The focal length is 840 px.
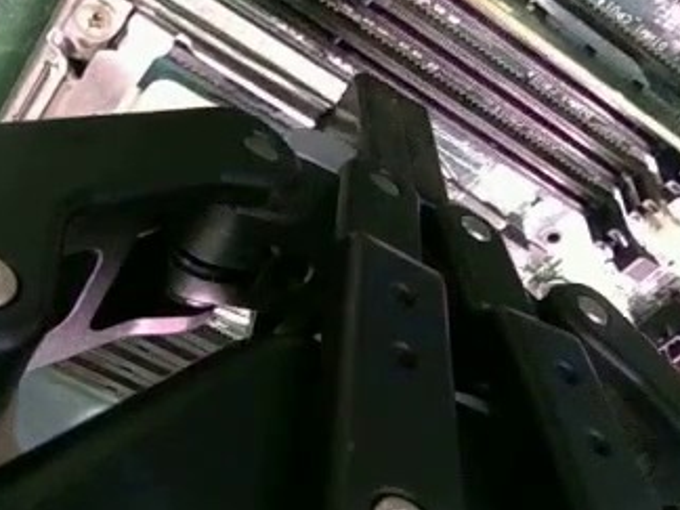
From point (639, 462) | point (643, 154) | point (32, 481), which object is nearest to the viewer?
point (32, 481)

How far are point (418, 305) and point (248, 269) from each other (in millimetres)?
28

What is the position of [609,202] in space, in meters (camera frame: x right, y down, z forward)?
(0.060, -0.012, 0.188)

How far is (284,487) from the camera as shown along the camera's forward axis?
73 millimetres

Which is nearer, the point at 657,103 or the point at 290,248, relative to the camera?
the point at 290,248

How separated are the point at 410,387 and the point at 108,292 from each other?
0.04 meters

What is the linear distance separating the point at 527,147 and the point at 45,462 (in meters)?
0.14

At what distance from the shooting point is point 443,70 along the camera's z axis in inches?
6.65

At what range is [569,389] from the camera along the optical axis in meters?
0.09

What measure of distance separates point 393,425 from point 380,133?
0.07m

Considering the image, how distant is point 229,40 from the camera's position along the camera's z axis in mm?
167

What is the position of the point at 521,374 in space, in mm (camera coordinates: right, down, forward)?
(20, 13, 92)

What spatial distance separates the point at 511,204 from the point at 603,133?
0.03 meters

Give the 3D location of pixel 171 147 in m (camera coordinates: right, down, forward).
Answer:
(-0.021, -0.013, 0.102)

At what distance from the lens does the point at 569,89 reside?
17.0 centimetres

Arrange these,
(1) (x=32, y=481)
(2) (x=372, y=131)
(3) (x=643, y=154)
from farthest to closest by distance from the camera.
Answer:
(3) (x=643, y=154), (2) (x=372, y=131), (1) (x=32, y=481)

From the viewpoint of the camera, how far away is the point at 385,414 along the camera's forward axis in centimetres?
7.5

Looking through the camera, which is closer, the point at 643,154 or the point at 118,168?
the point at 118,168

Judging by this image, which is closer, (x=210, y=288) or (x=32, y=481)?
(x=32, y=481)

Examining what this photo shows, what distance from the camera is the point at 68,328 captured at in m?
0.10

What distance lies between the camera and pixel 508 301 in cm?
11.1

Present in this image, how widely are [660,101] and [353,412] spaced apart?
0.10 m

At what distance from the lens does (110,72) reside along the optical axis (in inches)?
6.59
